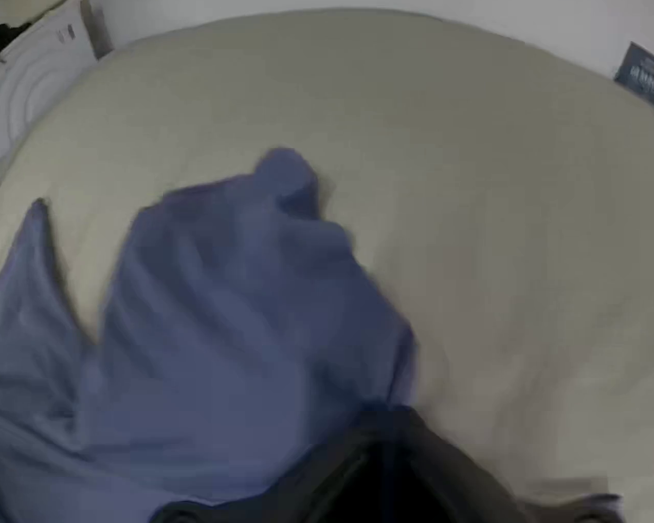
[request] Distance of the spot at pixel (220, 71) from the lens (inches)?
[reply] That's 11.8 inches.
[request] Tell me the distance from the viewpoint to the spot at pixel (356, 80). Answer in inches.
[reply] The spot at pixel (356, 80) sits about 9.5 inches away.
[request] What depth would a depth sensor at the camera report for the spot at pixel (536, 118) (inches)?
[reply] The spot at pixel (536, 118) sits about 7.9 inches away.
[request] What's the camera depth reading for the spot at pixel (499, 253) (inches)?
[reply] The depth is 5.5 inches.
[request] Camera-to-spot at pixel (630, 127) range (inches)?
[reply] I'd estimate 8.6 inches.
[request] Check whether the spot at pixel (518, 118) lies at a greater depth than the spot at pixel (545, 174). Reply YES or NO.
[reply] YES
[request] Length of the straight line joining the spot at pixel (499, 253) and the spot at pixel (536, 118) (inches)?
[reply] That's roughly 6.8 inches.
